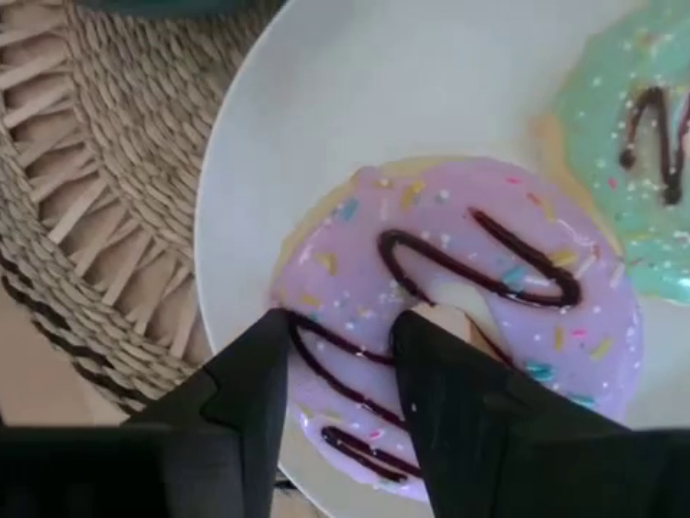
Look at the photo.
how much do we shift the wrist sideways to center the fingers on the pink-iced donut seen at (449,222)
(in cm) Looks like 1.9 cm to the right.
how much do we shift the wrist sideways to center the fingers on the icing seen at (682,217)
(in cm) Looks like 7.5 cm to the right.
